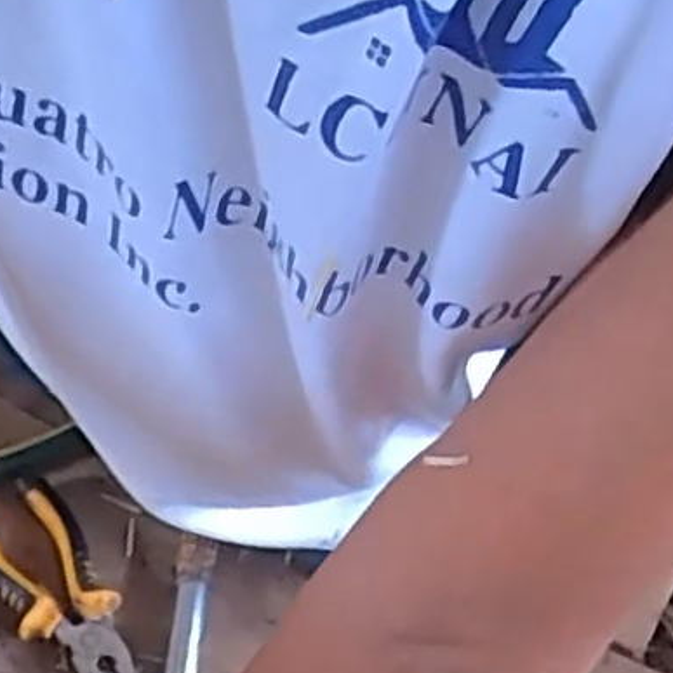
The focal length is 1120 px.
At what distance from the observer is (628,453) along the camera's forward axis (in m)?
0.252

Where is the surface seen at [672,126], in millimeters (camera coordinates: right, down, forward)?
(65, -41, 220)

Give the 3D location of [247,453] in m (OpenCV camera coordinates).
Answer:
(-0.032, 0.042, 0.401)

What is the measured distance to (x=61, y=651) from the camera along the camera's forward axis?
61.7 centimetres

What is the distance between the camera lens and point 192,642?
24.00 inches

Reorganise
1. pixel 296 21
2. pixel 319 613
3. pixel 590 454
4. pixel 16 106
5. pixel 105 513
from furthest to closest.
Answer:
pixel 105 513
pixel 319 613
pixel 16 106
pixel 590 454
pixel 296 21

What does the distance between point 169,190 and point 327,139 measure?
2.28 inches

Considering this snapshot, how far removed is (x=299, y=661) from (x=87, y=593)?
12.05 inches

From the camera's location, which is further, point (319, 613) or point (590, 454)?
point (319, 613)

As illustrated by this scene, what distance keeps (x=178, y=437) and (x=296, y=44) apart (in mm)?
200

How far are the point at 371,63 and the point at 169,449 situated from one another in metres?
0.222

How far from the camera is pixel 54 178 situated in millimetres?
310

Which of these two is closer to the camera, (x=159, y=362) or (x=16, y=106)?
(x=16, y=106)

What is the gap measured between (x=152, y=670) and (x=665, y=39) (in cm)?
48.6

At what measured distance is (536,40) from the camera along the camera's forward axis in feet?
0.717

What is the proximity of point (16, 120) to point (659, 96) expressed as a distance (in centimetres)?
16.4

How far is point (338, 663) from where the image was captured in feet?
1.064

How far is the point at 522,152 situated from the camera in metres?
0.236

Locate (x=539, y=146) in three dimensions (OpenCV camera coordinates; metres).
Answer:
(0.042, -0.039, 0.234)

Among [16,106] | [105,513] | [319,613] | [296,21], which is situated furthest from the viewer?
[105,513]

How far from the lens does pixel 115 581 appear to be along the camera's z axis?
643mm

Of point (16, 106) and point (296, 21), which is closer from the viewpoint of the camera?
point (296, 21)

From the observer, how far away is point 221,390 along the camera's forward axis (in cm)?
36.3
